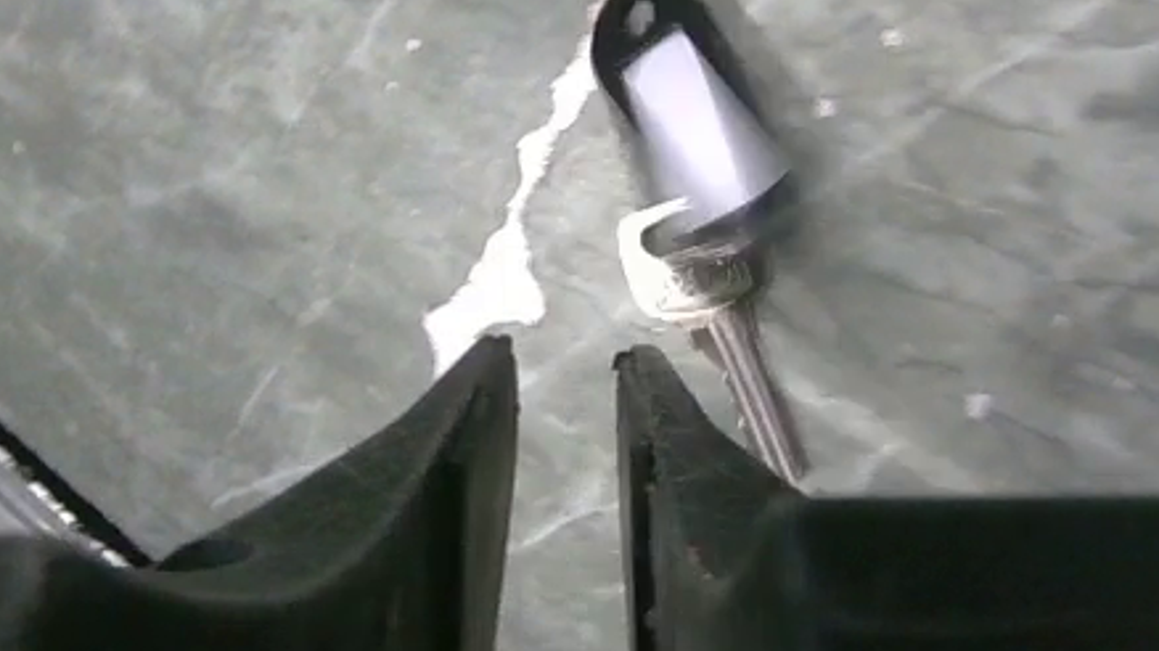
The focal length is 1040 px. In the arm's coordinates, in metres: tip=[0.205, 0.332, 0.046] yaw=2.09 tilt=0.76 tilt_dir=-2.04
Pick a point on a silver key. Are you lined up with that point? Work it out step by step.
Silver key: at (702, 289)
Going straight down, the gripper lands at: (673, 293)
Offset right in the image ≈ 0.005 m
Offset up in the image ≈ 0.001 m
Image right, in the arm's axes = (cos(yaw), sin(yaw)) = (cos(2.09), sin(2.09)) = (-0.496, 0.868)
Image up, in the arm's axes = (-sin(yaw), cos(yaw)) = (-0.868, -0.496)
Move = offset right × image right + offset up × image up = 0.005 × (-0.496, 0.868) + 0.001 × (-0.868, -0.496) = (-0.003, 0.004) m
New position = tip + move = (0.205, 0.332) + (-0.003, 0.004) = (0.202, 0.336) m
Distance to move = √((-0.003)² + 0.004²) = 0.005 m
Lined up (within 0.02 m)? 0.005 < 0.02, so yes
